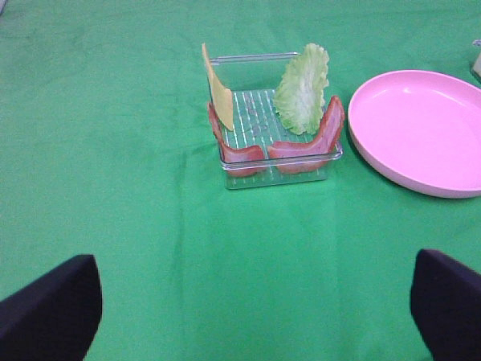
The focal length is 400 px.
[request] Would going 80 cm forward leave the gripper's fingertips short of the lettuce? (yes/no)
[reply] No.
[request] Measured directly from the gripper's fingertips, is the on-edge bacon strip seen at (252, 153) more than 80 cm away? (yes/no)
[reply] No.
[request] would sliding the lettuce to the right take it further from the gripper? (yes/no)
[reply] Yes.
